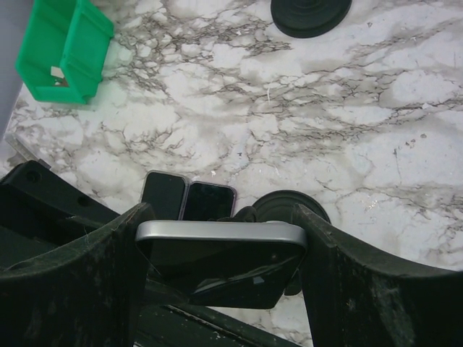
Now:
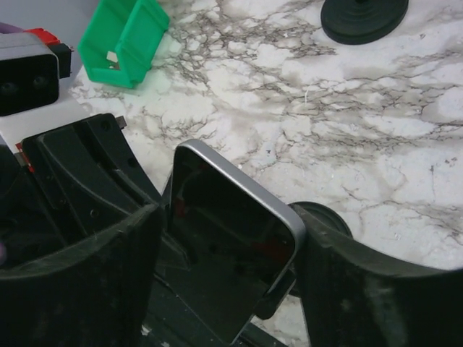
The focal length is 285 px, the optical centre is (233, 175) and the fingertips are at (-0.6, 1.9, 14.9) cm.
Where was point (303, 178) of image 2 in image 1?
[278, 176]
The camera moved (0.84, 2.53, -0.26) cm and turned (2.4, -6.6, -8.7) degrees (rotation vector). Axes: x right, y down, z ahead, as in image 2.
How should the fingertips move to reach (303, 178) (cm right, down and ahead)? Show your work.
In image 1: (278, 176)
Lens distortion: small
Without the rotation = (278, 176) rotated by (-2.4, 6.6, 8.7) degrees = (311, 198)
Shift in y = 198 - 178 = 20 px
Pixels from centre = 198 - 175 = 23 px
Depth = (focal length * move down - pixels from centre * move ahead) / shift = (285 * 2.53 - 23 * (-0.26)) / 20 = (721.05 - (-5.98)) / 20 = 727.03 / 20 = 36.4 cm
Right of the camera = (x - centre x) * depth / focal length = (303 - 233) * 36.4 / 285 = 8.9 cm
Down from the camera = (y - centre y) * depth / focal length = (178 - 175) * 36.4 / 285 = 0.4 cm
Offset = (right, down, depth) - fingertips = (8.9, 0.4, 36.4) - (-0.6, 1.9, 14.9) = (9.5, -1.5, 21.5) cm
If I closed now, would that point be between the fingertips? no
